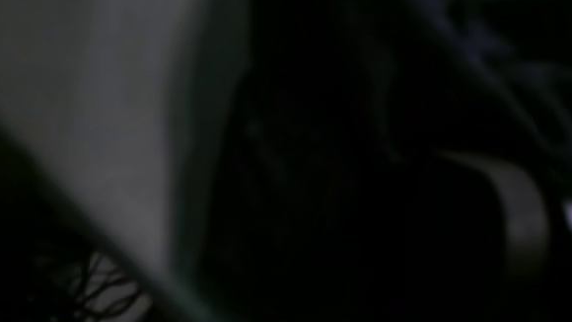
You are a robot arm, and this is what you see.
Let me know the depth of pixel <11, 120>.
4.9 inches
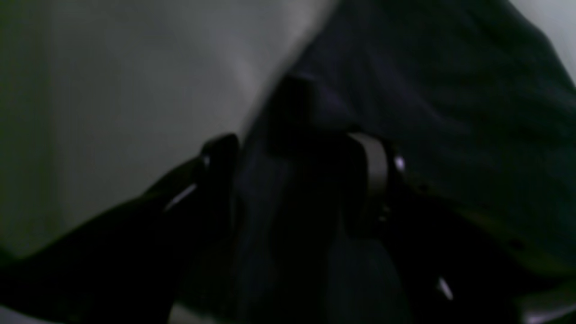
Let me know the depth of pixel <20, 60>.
4.0 inches
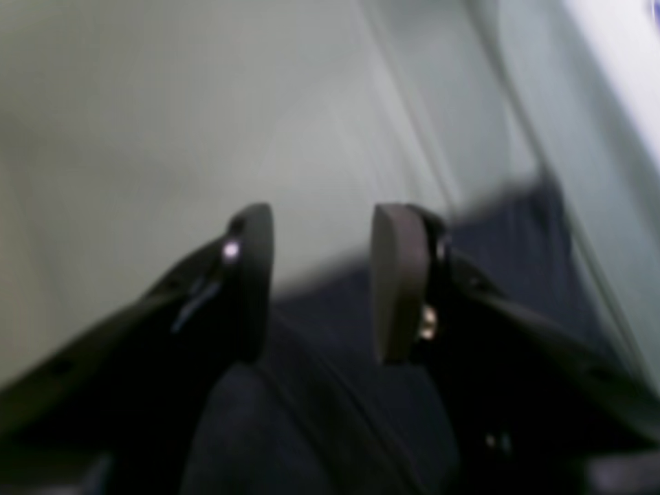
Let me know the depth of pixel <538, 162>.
11.9 inches
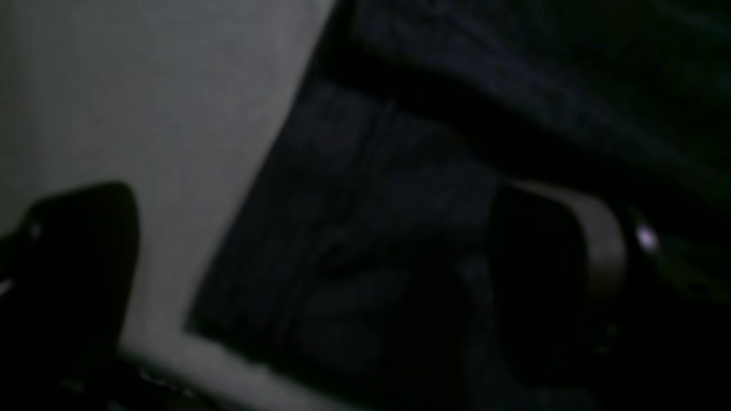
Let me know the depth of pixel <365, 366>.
5.0 inches
